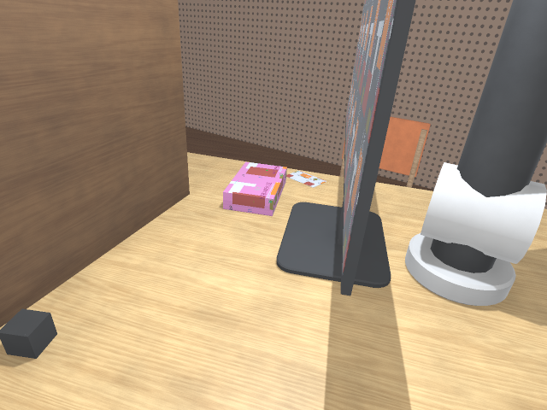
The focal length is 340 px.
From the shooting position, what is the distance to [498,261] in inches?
19.65

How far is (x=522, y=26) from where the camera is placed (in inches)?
14.56

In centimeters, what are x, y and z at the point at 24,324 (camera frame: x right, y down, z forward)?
(-25.7, 12.3, 35.3)

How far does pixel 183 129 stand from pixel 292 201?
0.257 metres

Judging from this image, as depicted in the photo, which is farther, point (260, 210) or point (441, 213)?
point (260, 210)

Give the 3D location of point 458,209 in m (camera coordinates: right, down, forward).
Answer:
(0.236, 0.006, 0.437)

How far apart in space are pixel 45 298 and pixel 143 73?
33.7 centimetres

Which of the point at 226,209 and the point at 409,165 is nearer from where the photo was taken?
the point at 226,209

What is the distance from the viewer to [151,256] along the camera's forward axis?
51.7 cm

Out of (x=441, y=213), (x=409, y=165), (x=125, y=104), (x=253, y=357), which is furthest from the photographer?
(x=409, y=165)

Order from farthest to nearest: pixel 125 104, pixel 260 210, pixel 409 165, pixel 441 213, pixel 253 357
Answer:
1. pixel 409 165
2. pixel 260 210
3. pixel 125 104
4. pixel 441 213
5. pixel 253 357

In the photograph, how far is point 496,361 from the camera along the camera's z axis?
1.268 feet

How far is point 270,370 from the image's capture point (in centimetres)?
36.0

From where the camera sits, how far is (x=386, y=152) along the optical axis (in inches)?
72.97

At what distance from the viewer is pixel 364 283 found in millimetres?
482

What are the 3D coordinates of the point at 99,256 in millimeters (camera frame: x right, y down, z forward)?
(-258, 77, 507)

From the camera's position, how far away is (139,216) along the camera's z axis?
57.3 centimetres

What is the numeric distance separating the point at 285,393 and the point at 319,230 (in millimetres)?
301

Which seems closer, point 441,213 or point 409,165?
point 441,213

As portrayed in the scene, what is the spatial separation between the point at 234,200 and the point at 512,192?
431 millimetres

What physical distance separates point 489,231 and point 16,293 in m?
0.571

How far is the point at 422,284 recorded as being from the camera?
0.490 metres

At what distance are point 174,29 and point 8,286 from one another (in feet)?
1.428
